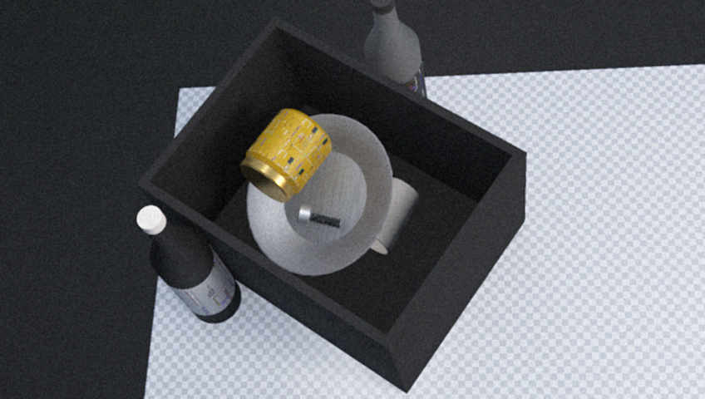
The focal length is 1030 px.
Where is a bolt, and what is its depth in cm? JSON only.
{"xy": [308, 216], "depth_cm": 136.7}
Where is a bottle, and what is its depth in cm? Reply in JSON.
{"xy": [190, 268], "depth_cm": 129.3}
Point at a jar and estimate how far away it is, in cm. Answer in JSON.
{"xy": [286, 155], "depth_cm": 133.1}
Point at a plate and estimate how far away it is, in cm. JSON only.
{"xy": [334, 194], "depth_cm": 140.2}
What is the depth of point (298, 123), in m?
1.34
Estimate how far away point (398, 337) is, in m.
1.20
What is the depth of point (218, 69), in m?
2.50
